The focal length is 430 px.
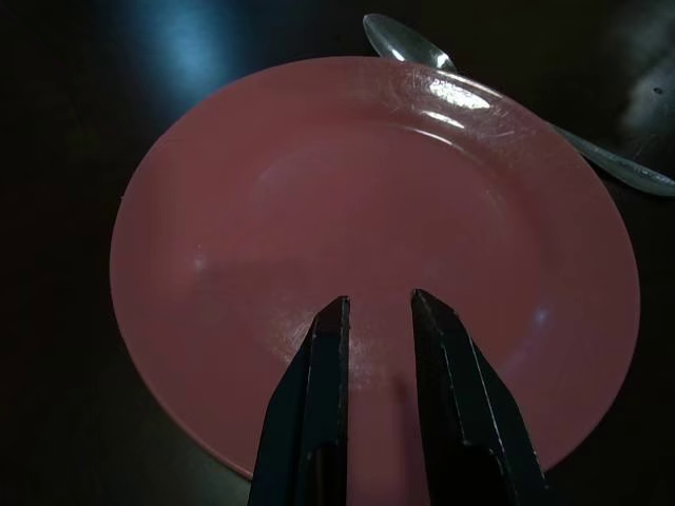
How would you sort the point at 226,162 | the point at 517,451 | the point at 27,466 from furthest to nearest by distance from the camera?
the point at 226,162, the point at 27,466, the point at 517,451

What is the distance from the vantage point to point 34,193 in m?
0.190

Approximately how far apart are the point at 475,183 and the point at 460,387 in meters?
0.155

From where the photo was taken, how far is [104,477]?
13.7 cm

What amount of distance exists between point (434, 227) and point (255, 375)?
0.101 m

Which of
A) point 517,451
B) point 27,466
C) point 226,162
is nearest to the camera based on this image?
point 517,451

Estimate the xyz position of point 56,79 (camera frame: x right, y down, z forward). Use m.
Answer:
(-0.154, -0.093, 0.228)

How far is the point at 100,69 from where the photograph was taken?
0.778 ft

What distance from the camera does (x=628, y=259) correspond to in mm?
173

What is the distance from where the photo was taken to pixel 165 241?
0.167 metres

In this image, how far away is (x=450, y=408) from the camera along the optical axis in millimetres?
72

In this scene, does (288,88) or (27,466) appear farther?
(288,88)

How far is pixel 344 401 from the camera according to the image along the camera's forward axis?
0.240 ft

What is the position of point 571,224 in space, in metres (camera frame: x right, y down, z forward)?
(0.102, -0.013, 0.187)

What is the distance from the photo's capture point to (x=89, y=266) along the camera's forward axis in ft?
0.571

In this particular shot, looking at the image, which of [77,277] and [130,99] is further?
[130,99]

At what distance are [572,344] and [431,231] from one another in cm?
7.2

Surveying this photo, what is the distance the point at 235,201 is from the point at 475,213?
0.364 ft

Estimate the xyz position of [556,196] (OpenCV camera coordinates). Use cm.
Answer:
(9.9, -2.6, 19.5)

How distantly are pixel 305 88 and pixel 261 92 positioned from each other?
0.076 feet

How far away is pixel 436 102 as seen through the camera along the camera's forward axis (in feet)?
0.730

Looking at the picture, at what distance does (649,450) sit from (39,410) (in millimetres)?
212

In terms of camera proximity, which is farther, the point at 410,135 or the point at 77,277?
the point at 410,135
